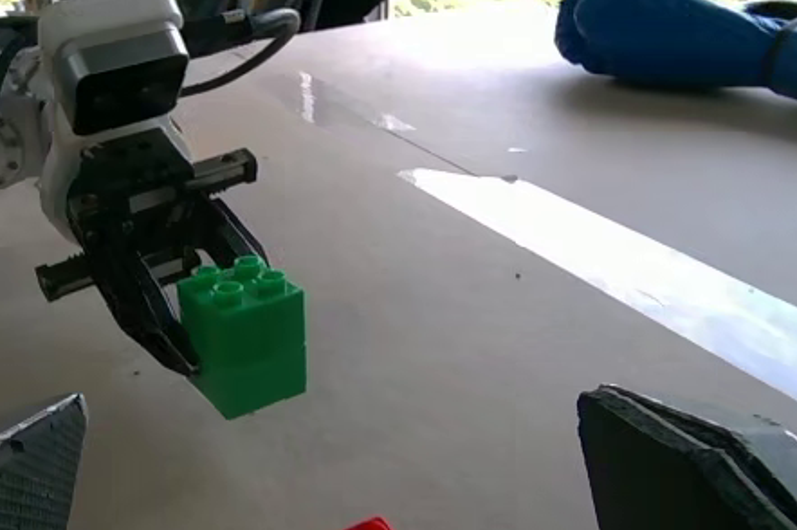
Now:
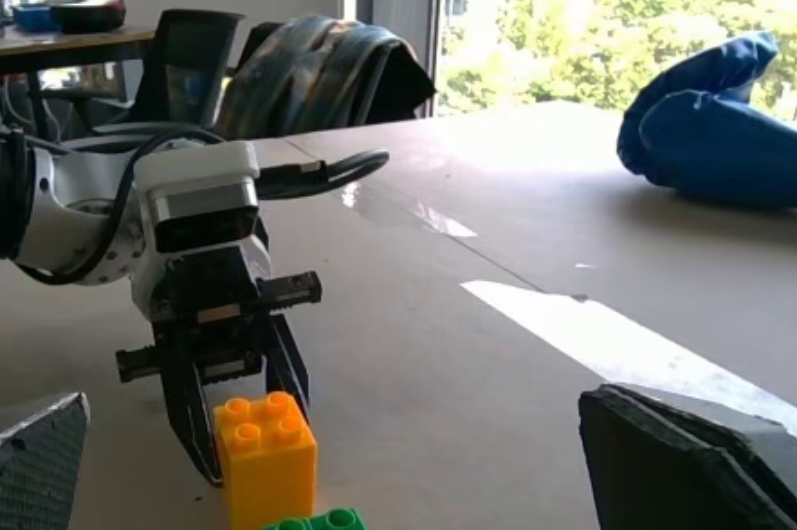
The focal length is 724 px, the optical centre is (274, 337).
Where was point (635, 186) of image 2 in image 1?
[574, 76]
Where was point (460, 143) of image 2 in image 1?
[403, 43]
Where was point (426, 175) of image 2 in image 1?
[368, 76]
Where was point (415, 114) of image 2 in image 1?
[364, 21]
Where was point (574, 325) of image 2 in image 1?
[503, 203]
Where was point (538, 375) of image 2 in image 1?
[464, 249]
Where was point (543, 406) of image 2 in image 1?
[466, 275]
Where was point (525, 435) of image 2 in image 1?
[447, 301]
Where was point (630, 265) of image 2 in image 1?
[561, 148]
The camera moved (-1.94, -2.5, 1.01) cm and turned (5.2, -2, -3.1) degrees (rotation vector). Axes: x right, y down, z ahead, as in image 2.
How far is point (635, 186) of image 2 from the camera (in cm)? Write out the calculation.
In image 1: (574, 76)
Lens distortion: small
With the camera's turn undone = (574, 76) rotated by (-5.2, 2, 3.1) degrees = (607, 162)
Parallax in x = 607 - 635 = -28 px
Pixels from centre = 607 - 274 = 333 px
Depth = (focal length × move right - pixels from centre × move ahead) / parallax = (724 × (-1.94) - 333 × 1.01) / (-28) = (-1404.56 - 336.33) / (-28) = -1740.89 / (-28) = 62.2 cm
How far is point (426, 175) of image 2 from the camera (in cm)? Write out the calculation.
In image 1: (368, 76)
Lens distortion: small
With the camera's turn undone = (368, 76) rotated by (-5.2, 2, 3.1) degrees = (403, 153)
Parallax in x = 403 - 426 = -23 px
Pixels from centre = 403 - 274 = 129 px
Depth = (focal length × move right - pixels from centre × move ahead) / parallax = (724 × (-1.94) - 129 × 1.01) / (-23) = (-1404.56 - 130.29) / (-23) = -1534.85 / (-23) = 66.7 cm
